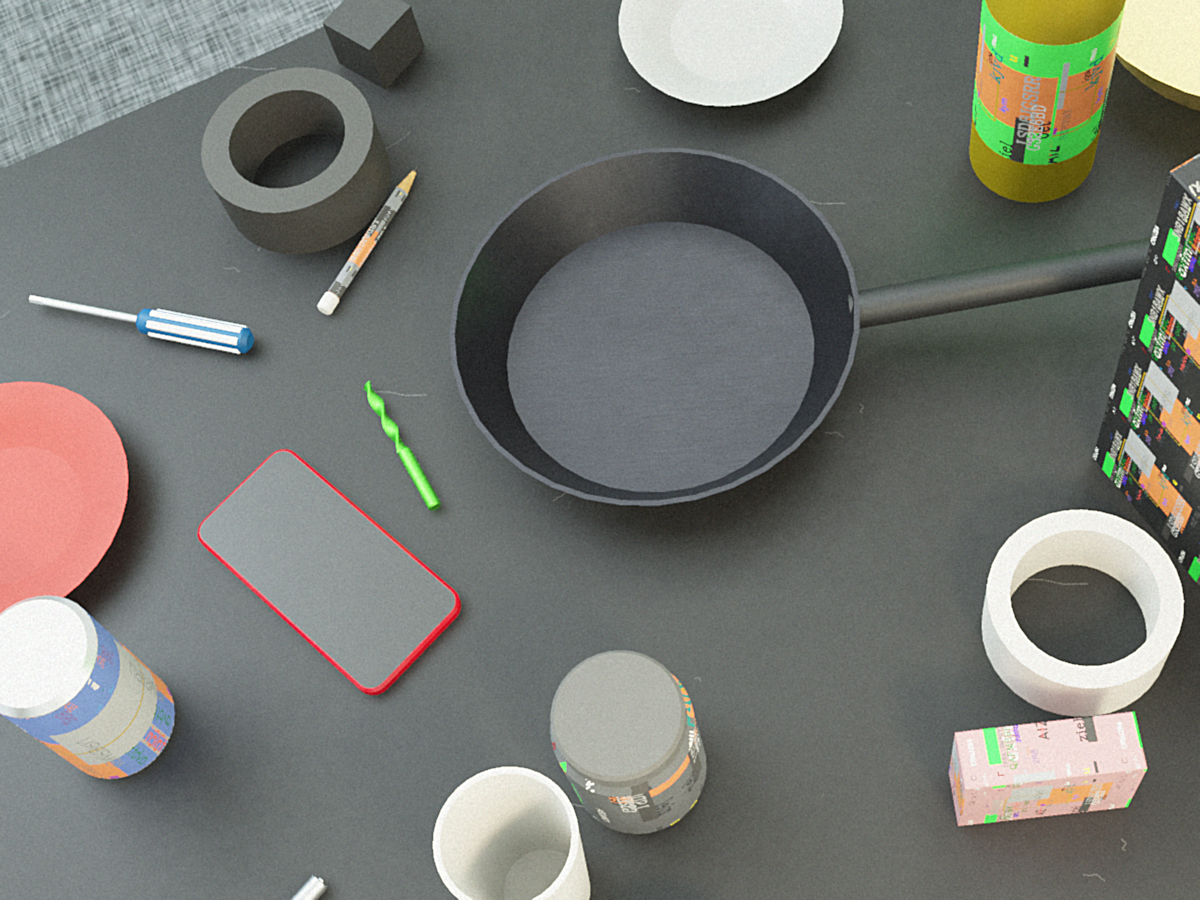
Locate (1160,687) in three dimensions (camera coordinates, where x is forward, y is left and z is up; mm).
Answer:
(938, -298, -126)

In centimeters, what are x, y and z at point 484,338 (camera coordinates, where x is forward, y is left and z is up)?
(106.2, 7.0, 6.7)

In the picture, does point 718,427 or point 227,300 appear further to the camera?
point 227,300

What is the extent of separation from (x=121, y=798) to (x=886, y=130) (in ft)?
2.01

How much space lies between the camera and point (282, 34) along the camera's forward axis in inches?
80.00

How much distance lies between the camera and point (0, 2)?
6.932ft

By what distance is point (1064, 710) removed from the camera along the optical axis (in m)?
0.93

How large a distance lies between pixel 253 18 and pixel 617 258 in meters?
1.11

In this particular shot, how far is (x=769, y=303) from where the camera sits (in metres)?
1.07

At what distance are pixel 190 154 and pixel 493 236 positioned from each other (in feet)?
0.82

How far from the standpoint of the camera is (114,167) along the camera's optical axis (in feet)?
3.89

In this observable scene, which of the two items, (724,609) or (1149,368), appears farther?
(724,609)

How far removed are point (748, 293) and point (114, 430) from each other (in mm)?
394

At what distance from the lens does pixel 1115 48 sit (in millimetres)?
980

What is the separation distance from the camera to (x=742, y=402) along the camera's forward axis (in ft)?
3.42

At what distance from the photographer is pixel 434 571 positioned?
1024mm
